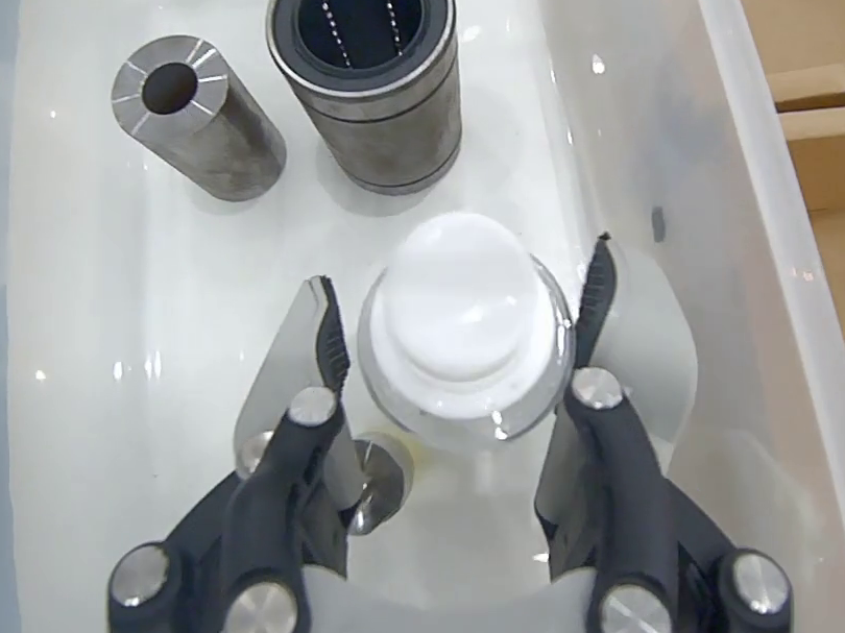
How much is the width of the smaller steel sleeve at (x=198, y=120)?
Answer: 3.7 cm
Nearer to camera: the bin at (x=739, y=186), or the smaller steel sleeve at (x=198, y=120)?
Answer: the bin
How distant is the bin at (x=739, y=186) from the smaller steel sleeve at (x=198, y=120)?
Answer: 14.9 cm
